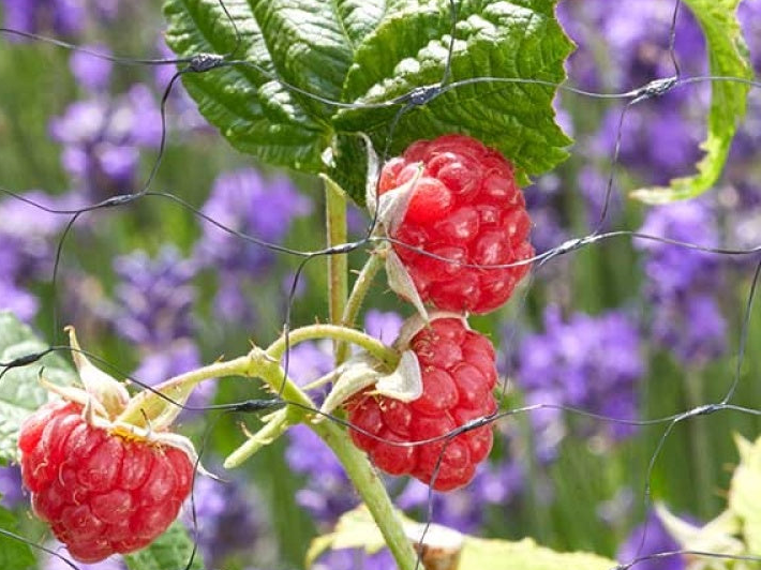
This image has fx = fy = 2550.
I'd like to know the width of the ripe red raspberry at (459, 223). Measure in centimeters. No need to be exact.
2 centimetres
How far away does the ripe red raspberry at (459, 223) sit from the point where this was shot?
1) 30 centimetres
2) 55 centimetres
1) 30 centimetres
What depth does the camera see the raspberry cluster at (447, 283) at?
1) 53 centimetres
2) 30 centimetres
2) 30 centimetres
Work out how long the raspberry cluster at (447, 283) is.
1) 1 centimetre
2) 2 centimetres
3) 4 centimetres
3) 4 centimetres
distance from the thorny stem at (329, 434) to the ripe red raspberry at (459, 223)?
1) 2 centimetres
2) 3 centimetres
2) 3 centimetres
